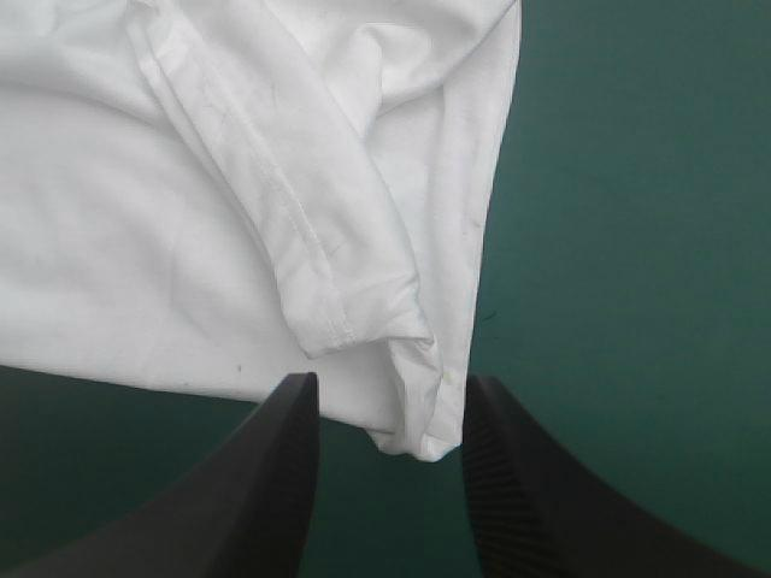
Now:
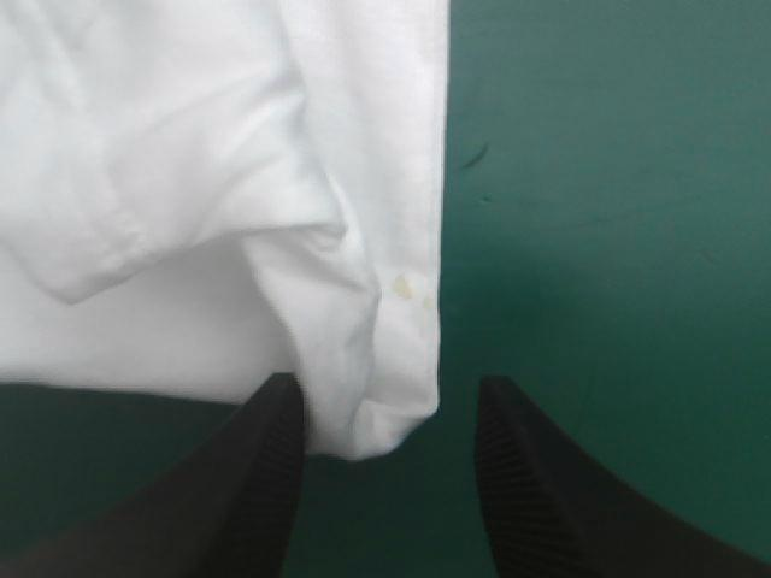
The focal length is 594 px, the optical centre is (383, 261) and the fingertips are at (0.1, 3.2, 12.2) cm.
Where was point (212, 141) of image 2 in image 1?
[386, 300]
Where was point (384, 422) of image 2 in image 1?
[433, 445]
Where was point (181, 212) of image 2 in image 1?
[370, 326]
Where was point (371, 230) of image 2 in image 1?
[438, 343]
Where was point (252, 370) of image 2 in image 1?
[371, 408]
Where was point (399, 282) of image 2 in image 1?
[447, 374]
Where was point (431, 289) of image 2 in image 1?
[464, 377]
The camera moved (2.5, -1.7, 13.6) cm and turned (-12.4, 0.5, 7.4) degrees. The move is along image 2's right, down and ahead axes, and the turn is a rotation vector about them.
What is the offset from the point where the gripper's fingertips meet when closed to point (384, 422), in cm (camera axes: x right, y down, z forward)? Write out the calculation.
In image 1: (433, 445)
Lens distortion: small
Corrected for the turn = (433, 445) rotated by (12.4, -0.5, -7.4) degrees = (440, 304)
Shift in y = 304 - 422 = -118 px
Pixels from centre = 304 - 261 = 43 px
Depth = (focal length × move down - pixels from centre × move ahead) / shift = (594 × (-1.7) - 43 × 13.6) / (-118) = (-1009.8 - 584.8) / (-118) = -1594.6 / (-118) = 13.5 cm
Right of the camera = (x - centre x) × depth / focal length = (384 - 383) × 13.5 / 594 = 0.0 cm
Down from the camera = (y - centre y) × depth / focal length = (422 - 261) × 13.5 / 594 = 3.7 cm
From the fingertips = (right, down, depth) - fingertips = (0.0, 3.7, 13.5) - (0.1, 3.2, 12.2) = (-0.1, 0.5, 1.3) cm
Would closing now pinch that exact spot? maybe
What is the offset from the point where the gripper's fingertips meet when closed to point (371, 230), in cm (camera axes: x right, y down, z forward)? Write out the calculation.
In image 1: (438, 343)
Lens distortion: small
Corrected for the turn = (438, 343) rotated by (12.4, -0.5, -7.4) degrees = (434, 207)
Shift in x = 434 - 371 = 63 px
Pixels from centre = 434 - 383 = 51 px
Depth = (focal length × move right - pixels from centre × move ahead) / shift = (594 × 2.5 - 51 × 13.6) / 63 = (1485 - 693.6) / 63 = 791.4 / 63 = 12.6 cm
Right of the camera = (x - centre x) × depth / focal length = (371 - 383) × 12.6 / 594 = -0.3 cm
Down from the camera = (y - centre y) × depth / focal length = (230 - 261) × 12.6 / 594 = -0.7 cm
From the fingertips = (right, down, depth) - fingertips = (-0.3, -0.7, 12.6) - (0.1, 3.2, 12.2) = (-0.4, -3.9, 0.4) cm
Would closing now pinch that exact spot? no
